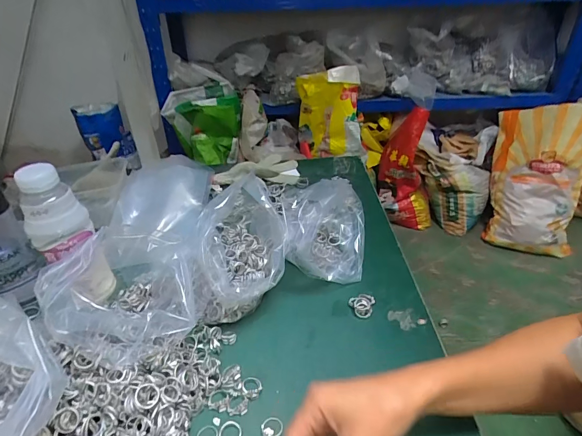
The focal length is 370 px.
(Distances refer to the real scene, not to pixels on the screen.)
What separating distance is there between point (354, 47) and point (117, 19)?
3.791ft

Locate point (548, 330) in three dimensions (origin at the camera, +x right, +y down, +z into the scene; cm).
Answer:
(24.0, 10.5, 34.2)

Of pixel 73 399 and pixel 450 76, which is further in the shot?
pixel 450 76

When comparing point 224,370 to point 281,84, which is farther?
point 281,84

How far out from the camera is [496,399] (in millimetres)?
313

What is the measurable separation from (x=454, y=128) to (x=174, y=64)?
148.7 cm

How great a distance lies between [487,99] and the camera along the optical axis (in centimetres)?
174.5

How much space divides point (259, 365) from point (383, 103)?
1643 mm

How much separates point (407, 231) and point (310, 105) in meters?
0.798

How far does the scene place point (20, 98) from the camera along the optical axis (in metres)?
2.096

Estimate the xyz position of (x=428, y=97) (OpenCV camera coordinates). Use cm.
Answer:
(68.6, -60.0, 182.4)

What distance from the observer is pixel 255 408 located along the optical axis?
373mm

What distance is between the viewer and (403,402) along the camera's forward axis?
0.910ft

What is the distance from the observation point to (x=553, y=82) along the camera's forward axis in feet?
5.655

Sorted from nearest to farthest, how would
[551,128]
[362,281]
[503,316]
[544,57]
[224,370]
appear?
[224,370], [362,281], [503,316], [551,128], [544,57]

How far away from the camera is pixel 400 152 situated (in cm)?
166.2

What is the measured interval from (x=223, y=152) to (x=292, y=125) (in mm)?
399

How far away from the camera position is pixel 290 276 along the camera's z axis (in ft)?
1.698

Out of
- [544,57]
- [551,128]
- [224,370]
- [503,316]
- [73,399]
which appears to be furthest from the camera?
[544,57]

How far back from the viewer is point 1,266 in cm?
46.4

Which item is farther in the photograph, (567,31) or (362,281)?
(567,31)

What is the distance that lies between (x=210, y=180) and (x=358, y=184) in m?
0.288

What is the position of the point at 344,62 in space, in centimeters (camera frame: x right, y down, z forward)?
(21.7, -63.6, 149.9)
